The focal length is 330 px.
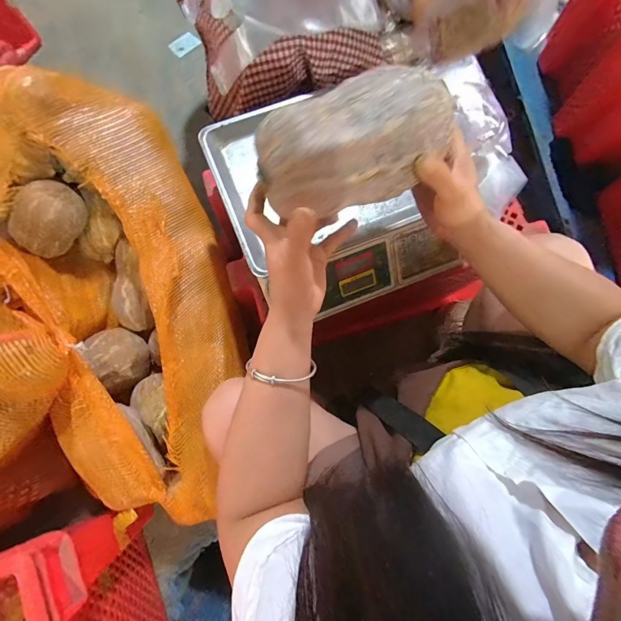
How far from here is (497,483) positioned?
247 mm

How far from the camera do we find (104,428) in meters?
0.48

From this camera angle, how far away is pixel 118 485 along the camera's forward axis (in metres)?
0.48

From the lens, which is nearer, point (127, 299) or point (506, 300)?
point (506, 300)

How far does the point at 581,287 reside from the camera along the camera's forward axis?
0.34 metres

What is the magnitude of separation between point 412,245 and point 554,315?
0.688 ft

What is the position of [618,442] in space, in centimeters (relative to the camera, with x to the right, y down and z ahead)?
(20.2, 8.7, 21.5)

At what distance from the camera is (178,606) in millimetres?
609

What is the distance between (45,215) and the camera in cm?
56.4

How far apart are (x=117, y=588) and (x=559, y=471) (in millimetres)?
635

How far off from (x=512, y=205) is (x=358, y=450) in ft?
1.65

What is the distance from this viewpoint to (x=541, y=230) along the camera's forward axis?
1.927 ft

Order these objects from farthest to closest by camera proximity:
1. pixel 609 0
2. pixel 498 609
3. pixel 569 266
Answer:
pixel 609 0 → pixel 569 266 → pixel 498 609

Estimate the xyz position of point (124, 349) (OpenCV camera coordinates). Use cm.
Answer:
(-34.0, 7.1, 60.1)

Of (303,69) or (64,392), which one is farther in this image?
(303,69)

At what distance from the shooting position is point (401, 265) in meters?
0.52

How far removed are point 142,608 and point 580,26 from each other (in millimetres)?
1554

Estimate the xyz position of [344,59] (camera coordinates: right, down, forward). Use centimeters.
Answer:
(5.9, -43.6, 57.0)

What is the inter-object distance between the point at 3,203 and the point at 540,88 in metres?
1.21

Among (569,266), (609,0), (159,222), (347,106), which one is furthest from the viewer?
(609,0)

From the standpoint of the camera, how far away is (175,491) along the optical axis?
485mm

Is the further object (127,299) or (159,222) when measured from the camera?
(127,299)

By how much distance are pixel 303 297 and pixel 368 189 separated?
0.11 m
